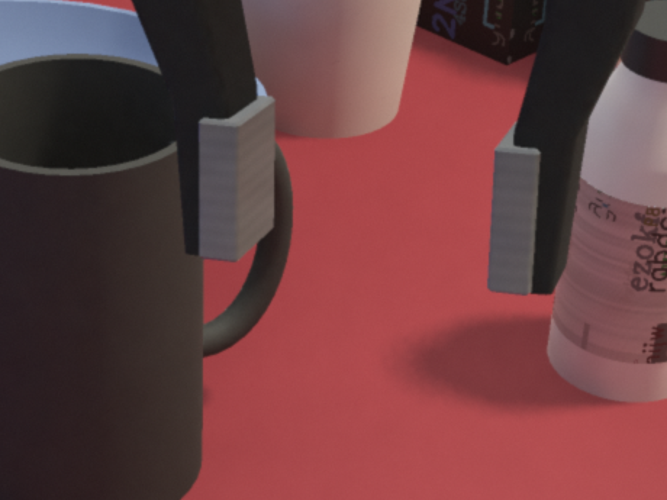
camera to the bottle located at [648, 212] distance pls
=> 20.2 inches.
Using depth, how far is the spot at [467, 264] from the mug located at [84, 290]?
=> 8.0 inches.
Taking depth into account, what's the distance between the bottle located at [648, 212] and the spot at [267, 61]?
=> 8.3 inches.
Relative to the camera, is the spot at [267, 61] nearer than the mug located at [84, 290]?
=> No.
More than 8.1 inches between the camera and the spot at [6, 352]?
=> Yes.
how far away is the spot at [26, 167] from the camera in this shot
=> 16.8 inches.
Let me check the distance from the spot at [564, 173] to the spot at [6, 352].
=> 9.4 inches.
The spot at [287, 12] and the spot at [564, 173]: which of them is farther from the lens?
=> The spot at [287, 12].
